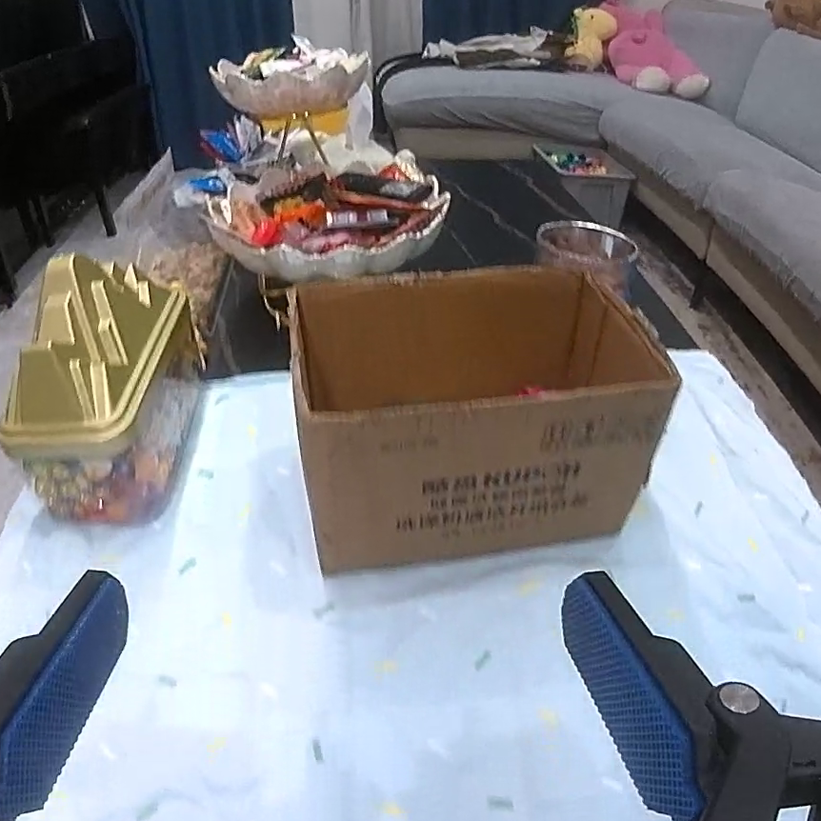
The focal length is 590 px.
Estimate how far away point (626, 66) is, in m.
1.874
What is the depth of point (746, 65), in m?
1.516
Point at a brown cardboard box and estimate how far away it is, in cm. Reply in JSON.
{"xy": [428, 446], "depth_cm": 32.1}
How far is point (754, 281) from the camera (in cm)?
106.3
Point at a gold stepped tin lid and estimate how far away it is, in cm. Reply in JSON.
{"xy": [105, 326], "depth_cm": 41.5}
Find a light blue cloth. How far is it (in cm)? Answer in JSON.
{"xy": [364, 790], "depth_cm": 28.7}
